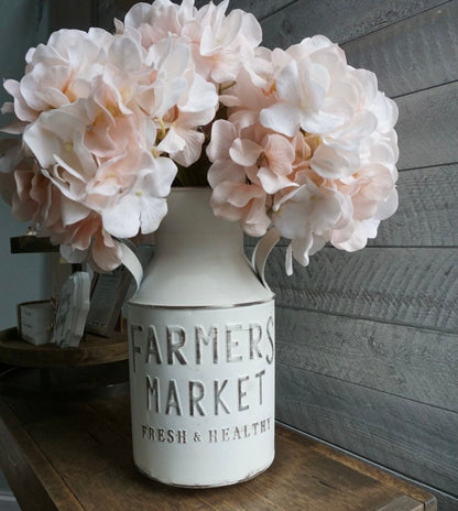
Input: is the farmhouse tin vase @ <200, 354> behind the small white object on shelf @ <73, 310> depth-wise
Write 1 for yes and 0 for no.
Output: 0
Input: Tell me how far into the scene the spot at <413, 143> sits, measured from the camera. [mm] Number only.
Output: 807
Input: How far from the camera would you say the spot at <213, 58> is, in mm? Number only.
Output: 694
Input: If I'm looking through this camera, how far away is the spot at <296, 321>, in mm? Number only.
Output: 951
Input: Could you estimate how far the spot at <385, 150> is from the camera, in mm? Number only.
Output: 681
